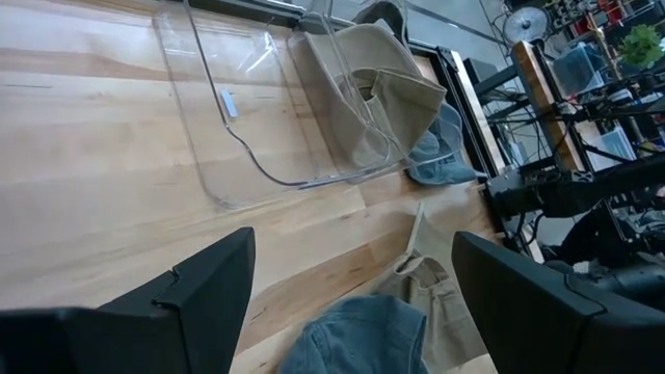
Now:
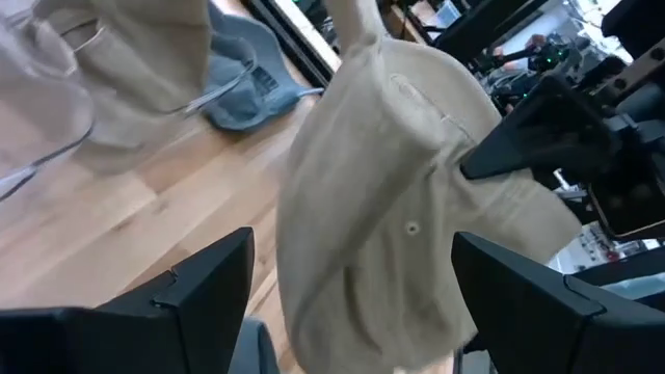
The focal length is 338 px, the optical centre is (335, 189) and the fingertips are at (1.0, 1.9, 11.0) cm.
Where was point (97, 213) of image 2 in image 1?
[338, 204]
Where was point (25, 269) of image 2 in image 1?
[297, 222]
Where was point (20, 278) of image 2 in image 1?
[291, 226]
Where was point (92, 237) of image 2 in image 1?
[332, 217]
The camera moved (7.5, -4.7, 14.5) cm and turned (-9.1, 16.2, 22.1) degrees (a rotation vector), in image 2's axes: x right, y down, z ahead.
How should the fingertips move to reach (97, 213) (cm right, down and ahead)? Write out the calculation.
In image 1: (338, 204)
Lens distortion: small
Without the rotation = (338, 204) rotated by (9.1, -16.2, -22.1) degrees = (237, 167)
Shift in x = 237 - 97 = 140 px
Pixels from centre = 237 - 335 = -98 px
Depth = (focal length × move right - pixels from centre × move ahead) / shift = (338 × 7.5 - (-98) × 14.5) / 140 = (2535 - (-1421)) / 140 = 3956 / 140 = 28.3 cm
Right of the camera ≈ -20.2 cm
Down from the camera ≈ 2.0 cm
From the fingertips = (right, down, depth) - fingertips = (-20.2, 2.0, 28.3) - (1.0, 1.9, 11.0) = (-21.2, 0.1, 17.3) cm
Between the fingers? no
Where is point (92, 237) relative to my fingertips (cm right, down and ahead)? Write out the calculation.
In image 1: (332, 217)
Lens distortion: small
Without the rotation = (332, 217) rotated by (9.1, -16.2, -22.1) degrees = (237, 182)
Shift in x = 237 - 92 = 145 px
Pixels from centre = 237 - 335 = -98 px
Depth = (focal length × move right - pixels from centre × move ahead) / shift = (338 × 7.5 - (-98) × 14.5) / 145 = (2535 - (-1421)) / 145 = 3956 / 145 = 27.3 cm
Right of the camera ≈ -19.8 cm
Down from the camera ≈ 3.9 cm
From the fingertips = (right, down, depth) - fingertips = (-19.8, 3.9, 27.3) - (1.0, 1.9, 11.0) = (-20.8, 2.0, 16.3) cm
Between the fingers? no
